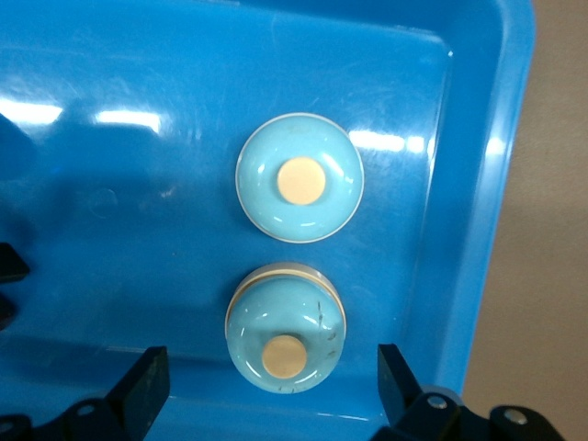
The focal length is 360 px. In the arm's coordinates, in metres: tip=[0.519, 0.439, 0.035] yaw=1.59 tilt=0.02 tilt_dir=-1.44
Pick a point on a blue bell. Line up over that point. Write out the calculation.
Blue bell: at (286, 341)
Where the gripper would land: (272, 351)
Gap right in the image ≈ 0.007 m
Gap up in the image ≈ 0.008 m
Image right, in the arm's axes = (cos(yaw), sin(yaw)) = (cos(1.59), sin(1.59)) = (-0.019, 1.000)
Image up, in the arm's axes = (-sin(yaw), cos(yaw)) = (-1.000, -0.019)
Move = gap right × image right + gap up × image up = 0.007 × (-0.019, 1.000) + 0.008 × (-1.000, -0.019) = (-0.008, 0.007) m
New position = tip + move = (0.519, 0.439) + (-0.008, 0.007) = (0.511, 0.446) m
Length of the move = √((-0.008)² + 0.007²) = 0.011 m
Lined up before moving (within 0.02 m)? 0.011 < 0.02, so yes
